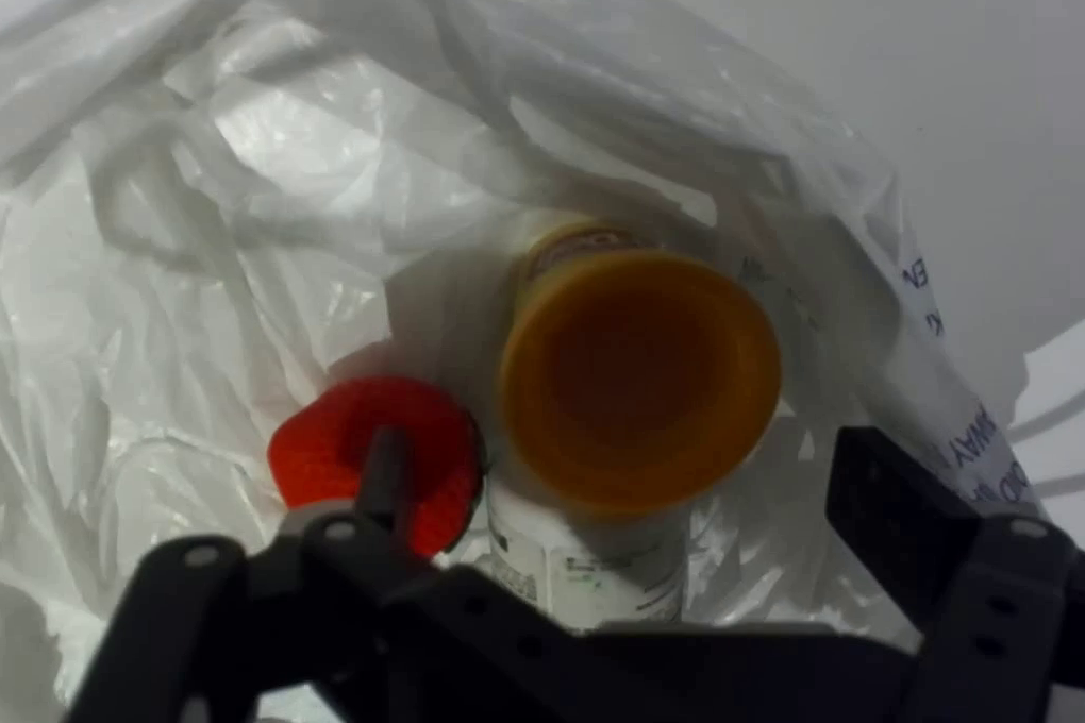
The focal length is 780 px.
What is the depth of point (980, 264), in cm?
19.7
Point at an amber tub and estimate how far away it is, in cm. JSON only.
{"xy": [639, 383], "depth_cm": 14.1}
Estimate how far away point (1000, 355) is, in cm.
20.8
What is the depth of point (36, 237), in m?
0.176
